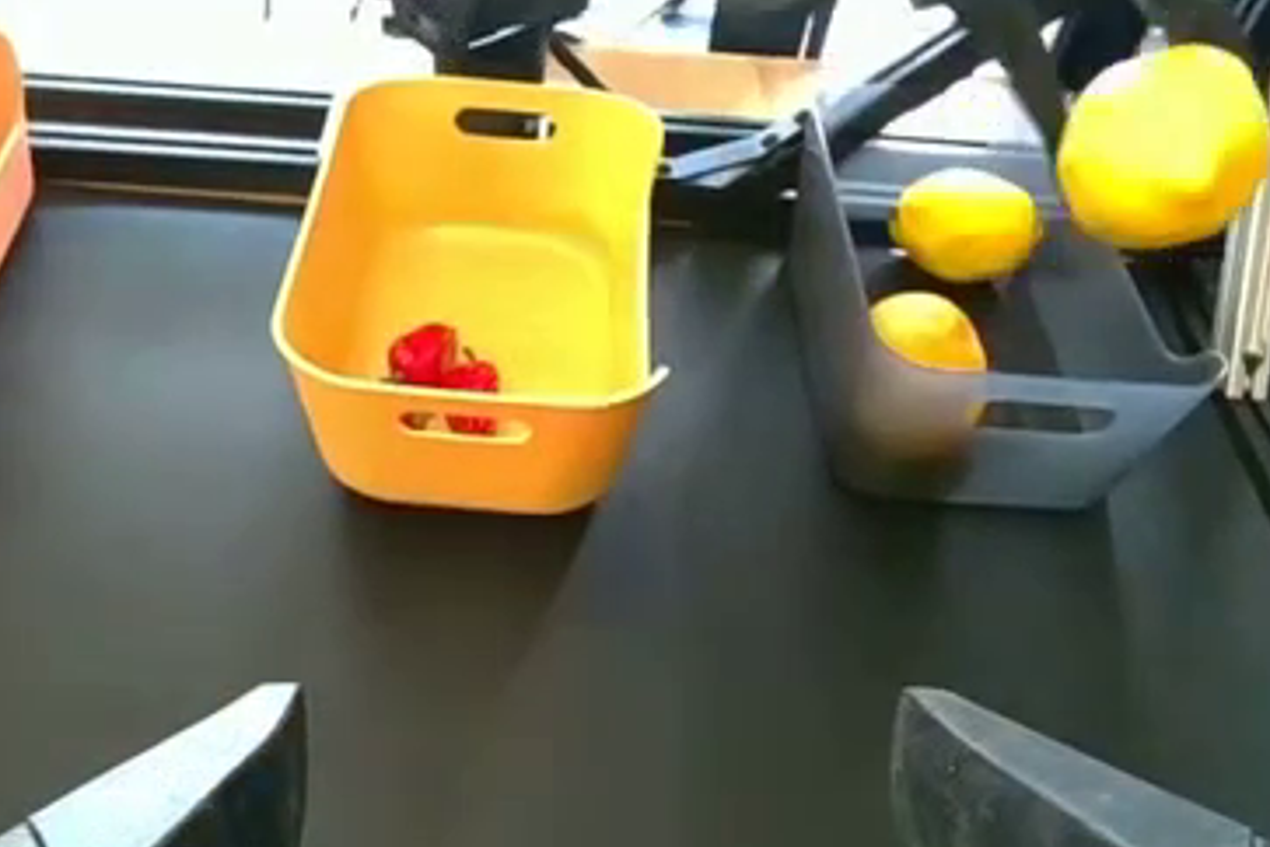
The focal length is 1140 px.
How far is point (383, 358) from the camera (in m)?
0.495
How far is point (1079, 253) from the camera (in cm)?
52.1
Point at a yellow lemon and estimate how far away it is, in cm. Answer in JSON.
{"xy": [1170, 131], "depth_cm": 32.3}
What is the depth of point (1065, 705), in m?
0.413
